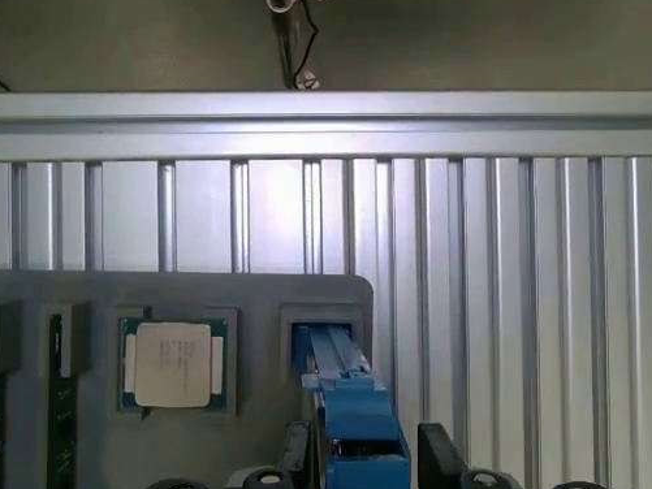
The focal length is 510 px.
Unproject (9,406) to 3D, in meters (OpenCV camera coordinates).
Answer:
(-0.161, 0.082, 0.258)

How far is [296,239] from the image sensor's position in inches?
10.98

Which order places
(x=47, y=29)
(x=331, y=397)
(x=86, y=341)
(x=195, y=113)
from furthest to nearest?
(x=47, y=29)
(x=195, y=113)
(x=86, y=341)
(x=331, y=397)

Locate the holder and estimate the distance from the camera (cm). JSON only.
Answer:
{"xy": [262, 291], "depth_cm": 26.7}

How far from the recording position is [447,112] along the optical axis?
0.283m

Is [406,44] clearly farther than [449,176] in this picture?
Yes

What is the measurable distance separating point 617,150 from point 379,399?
0.776ft

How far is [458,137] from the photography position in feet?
0.933

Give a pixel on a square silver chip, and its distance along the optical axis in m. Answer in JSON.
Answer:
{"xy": [175, 363], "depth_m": 0.250}

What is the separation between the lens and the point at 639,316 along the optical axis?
28.7 cm

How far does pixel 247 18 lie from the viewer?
1126 mm

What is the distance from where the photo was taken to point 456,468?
0.399ft

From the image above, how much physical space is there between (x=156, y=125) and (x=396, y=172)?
13.3cm

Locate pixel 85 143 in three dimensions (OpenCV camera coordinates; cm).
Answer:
(-13.0, -5.4, 27.3)

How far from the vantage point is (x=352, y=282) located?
0.889ft

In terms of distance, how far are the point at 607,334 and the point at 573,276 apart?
3.8 centimetres

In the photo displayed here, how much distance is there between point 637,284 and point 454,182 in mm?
118

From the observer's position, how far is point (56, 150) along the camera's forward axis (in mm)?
272
